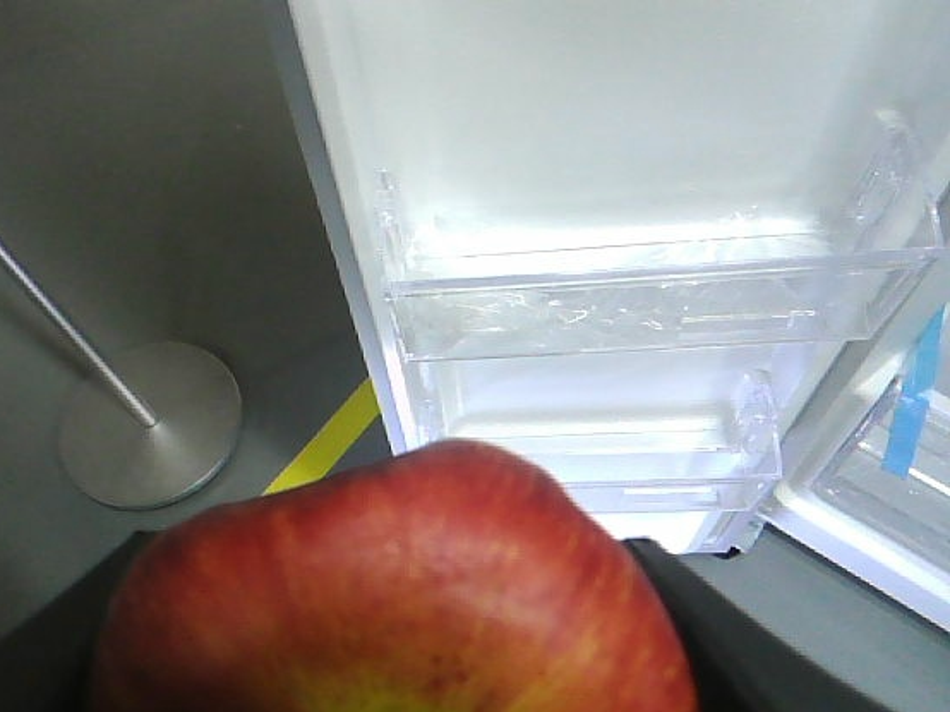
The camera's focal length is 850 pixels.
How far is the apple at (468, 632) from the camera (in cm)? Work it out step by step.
Physical span: about 5.9 cm
Edges: (102, 632), (674, 632)
Span in the image = 674 - 102 = 572 px
Distance = focal length * physical span / span in the image = 850 * 5.9 / 572 = 8.8 cm
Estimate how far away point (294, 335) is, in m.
1.33
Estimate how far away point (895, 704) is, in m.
0.97
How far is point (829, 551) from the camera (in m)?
1.02
